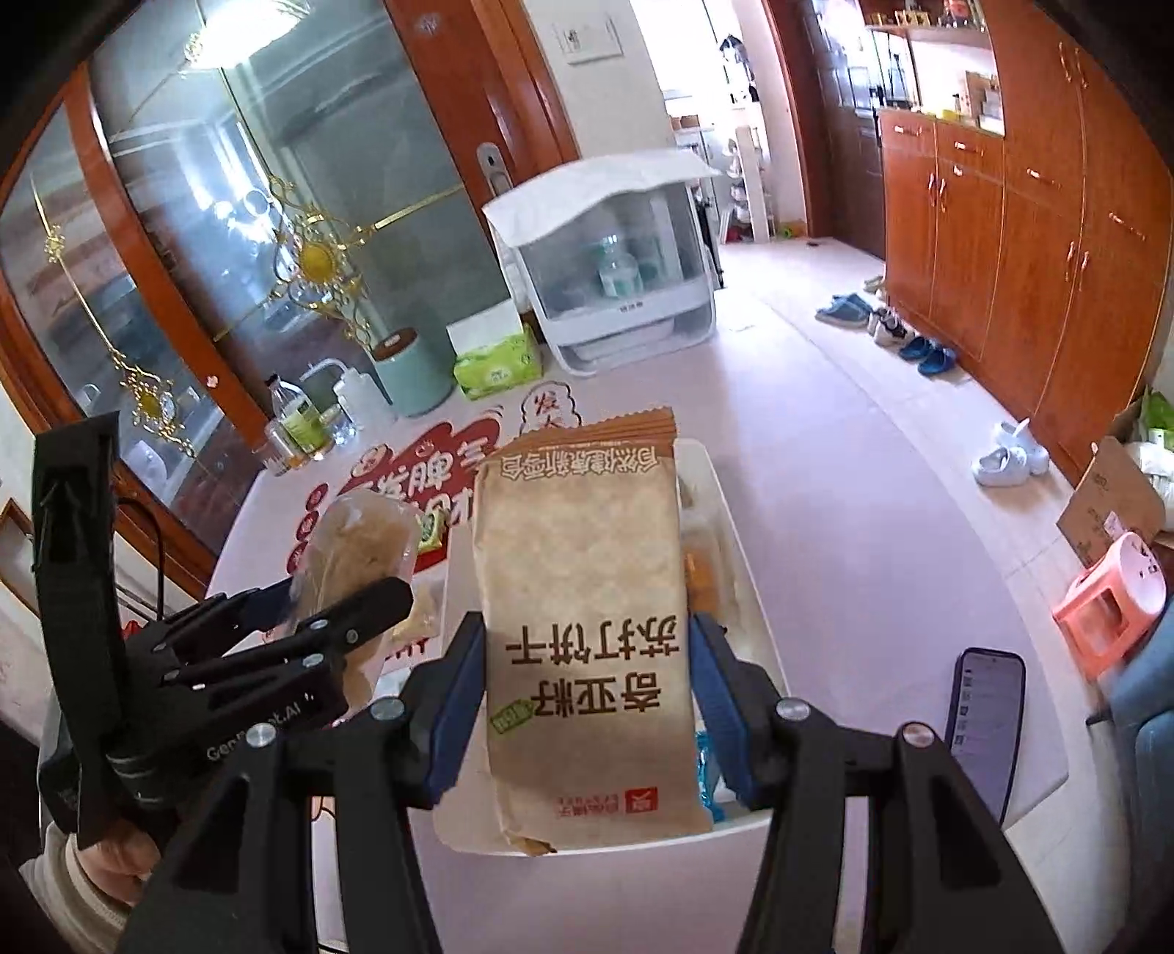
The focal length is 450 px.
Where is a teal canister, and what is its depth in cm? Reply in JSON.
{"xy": [417, 382], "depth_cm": 68.9}
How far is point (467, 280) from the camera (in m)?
0.693
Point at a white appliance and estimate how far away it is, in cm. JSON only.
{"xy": [601, 240], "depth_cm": 50.8}
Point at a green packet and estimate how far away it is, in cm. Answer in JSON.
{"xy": [511, 362], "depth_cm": 66.0}
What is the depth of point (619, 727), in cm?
10.6
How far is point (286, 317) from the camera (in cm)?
64.8
